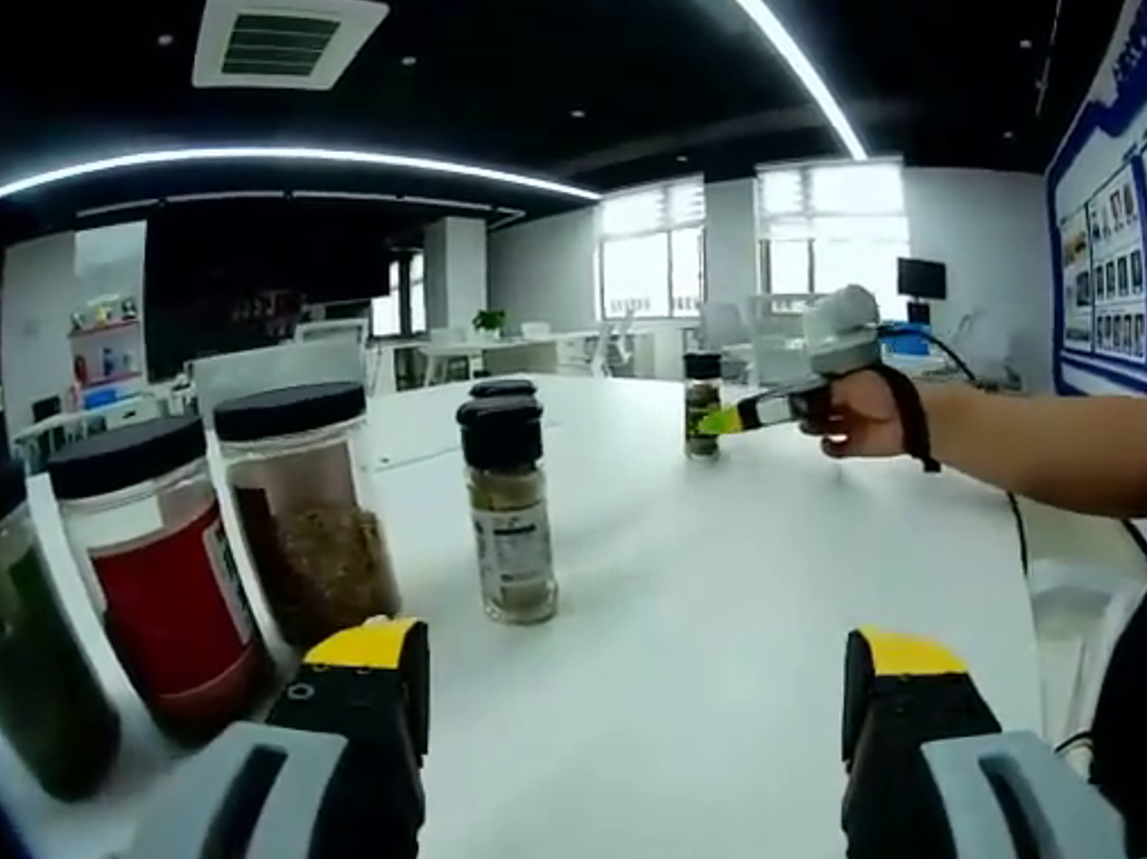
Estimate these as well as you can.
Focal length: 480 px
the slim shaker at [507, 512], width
1.4 inches, roughly.

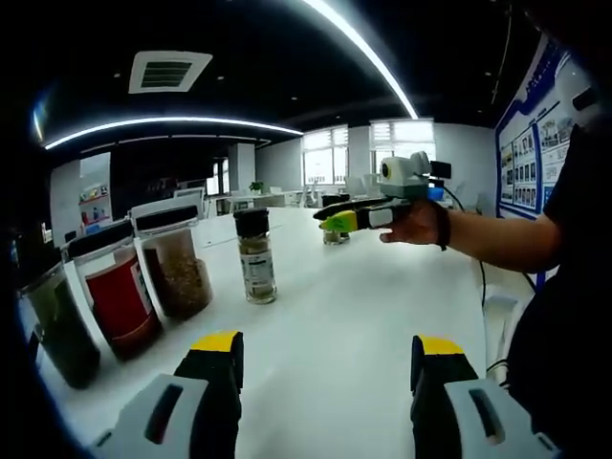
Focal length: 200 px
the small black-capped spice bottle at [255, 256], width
1.3 inches, roughly.

